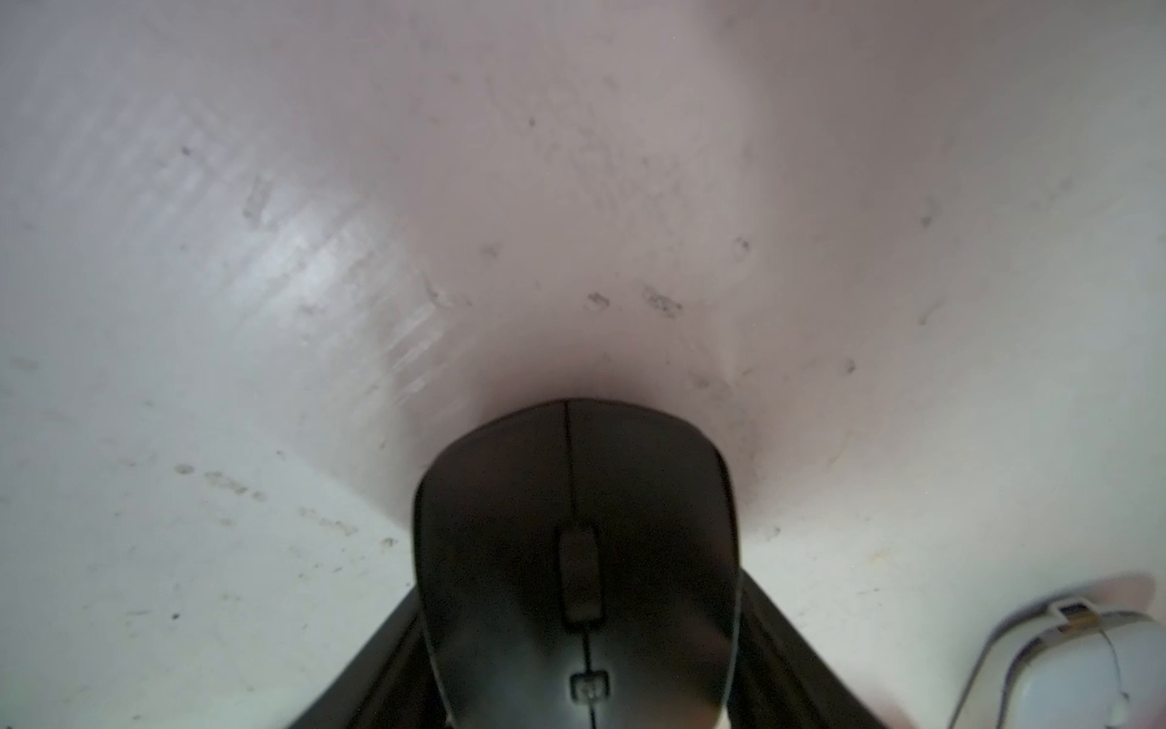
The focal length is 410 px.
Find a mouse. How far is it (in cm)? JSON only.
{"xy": [629, 641], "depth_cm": 7.1}
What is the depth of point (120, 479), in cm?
7.7
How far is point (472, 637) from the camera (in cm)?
7.0
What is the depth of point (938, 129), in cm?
6.4
